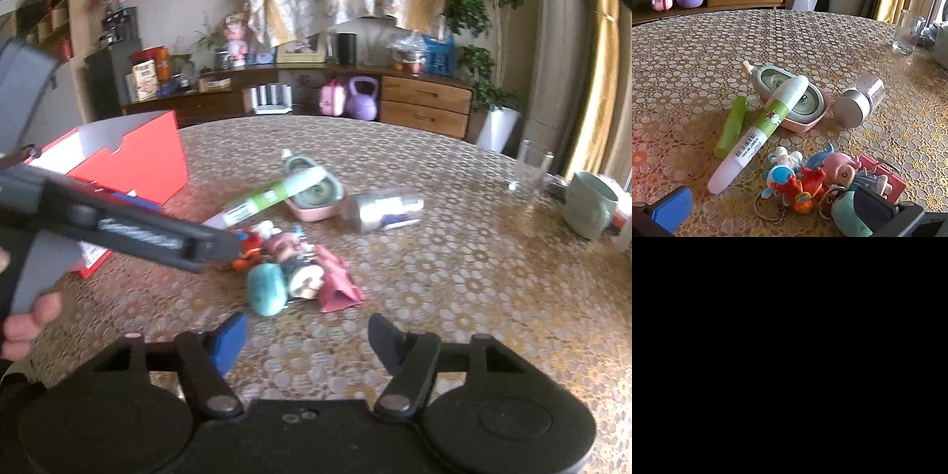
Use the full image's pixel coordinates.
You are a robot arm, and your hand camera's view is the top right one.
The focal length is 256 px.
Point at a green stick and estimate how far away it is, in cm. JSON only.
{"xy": [730, 127], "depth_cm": 24.2}
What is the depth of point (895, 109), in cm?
30.9
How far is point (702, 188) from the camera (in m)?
0.209
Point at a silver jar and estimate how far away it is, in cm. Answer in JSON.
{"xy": [858, 101], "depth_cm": 24.9}
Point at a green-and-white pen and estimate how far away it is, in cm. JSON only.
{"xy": [759, 132], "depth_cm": 21.9}
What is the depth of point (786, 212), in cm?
19.8
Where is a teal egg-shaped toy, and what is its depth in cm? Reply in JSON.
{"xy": [848, 220], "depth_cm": 17.3}
